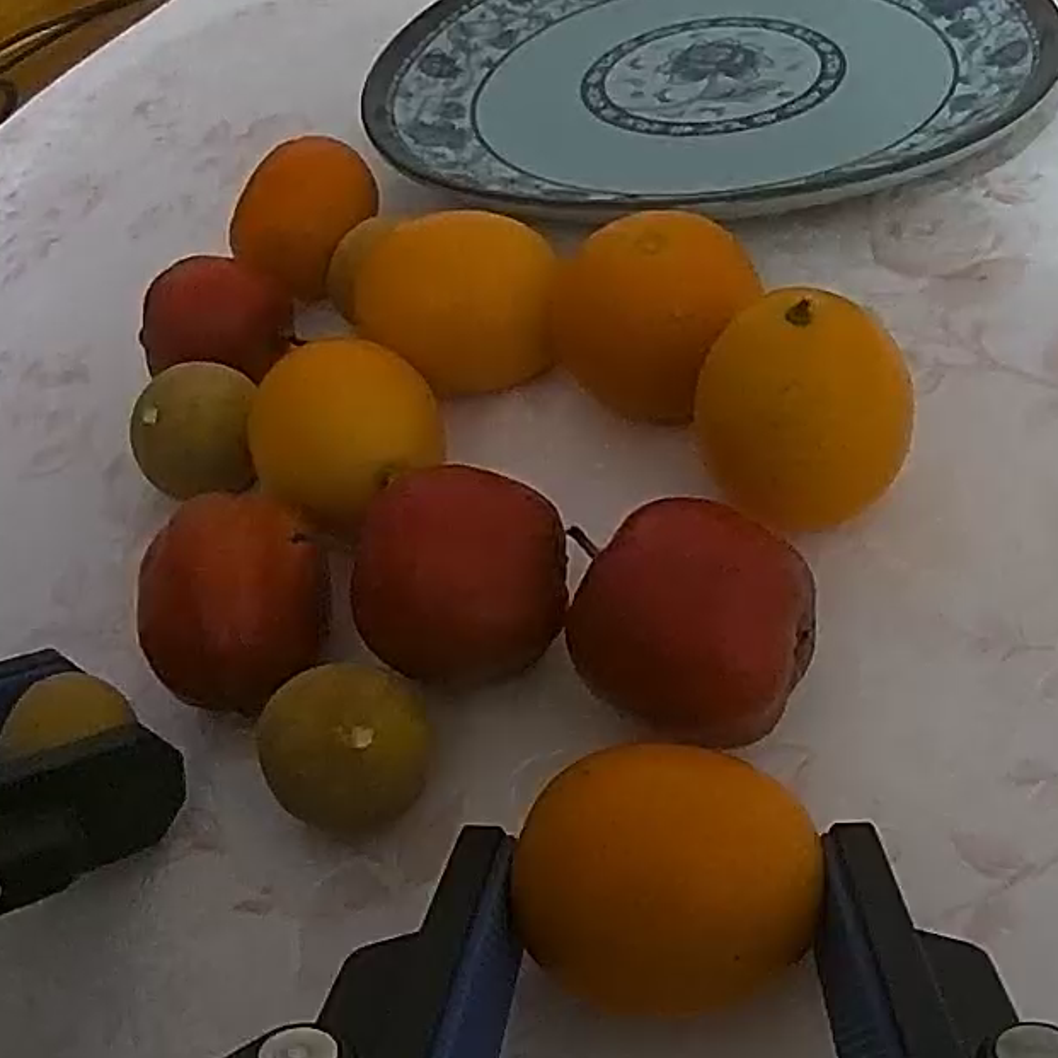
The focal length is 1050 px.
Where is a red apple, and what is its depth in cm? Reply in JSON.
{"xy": [694, 614], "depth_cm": 12.4}
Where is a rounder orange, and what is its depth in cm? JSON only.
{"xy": [667, 874], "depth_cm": 10.3}
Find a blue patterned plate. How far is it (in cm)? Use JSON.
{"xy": [723, 60], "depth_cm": 24.9}
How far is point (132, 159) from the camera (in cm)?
28.3
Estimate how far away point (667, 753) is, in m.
0.115
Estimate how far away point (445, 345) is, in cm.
17.1
